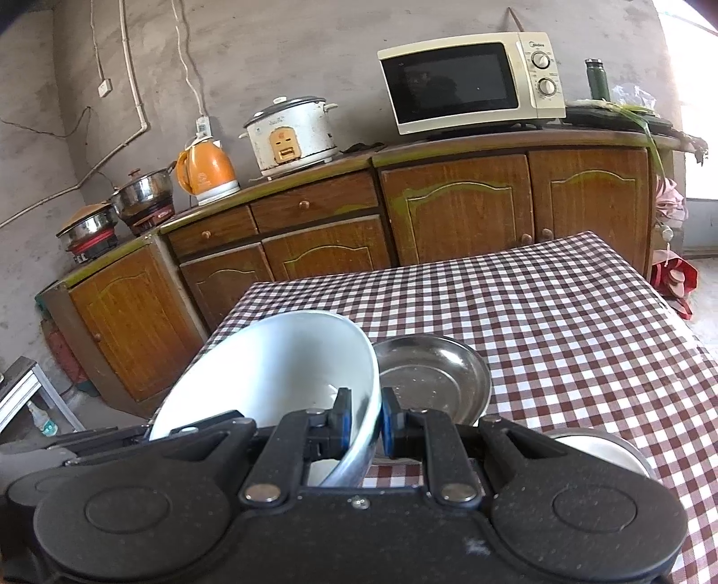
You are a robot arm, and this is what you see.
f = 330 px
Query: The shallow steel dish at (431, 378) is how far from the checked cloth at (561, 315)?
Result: 247 millimeters
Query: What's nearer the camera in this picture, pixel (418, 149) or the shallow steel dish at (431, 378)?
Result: The shallow steel dish at (431, 378)
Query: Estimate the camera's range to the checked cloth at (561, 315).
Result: 469 millimeters
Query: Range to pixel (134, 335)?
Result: 1049 millimeters
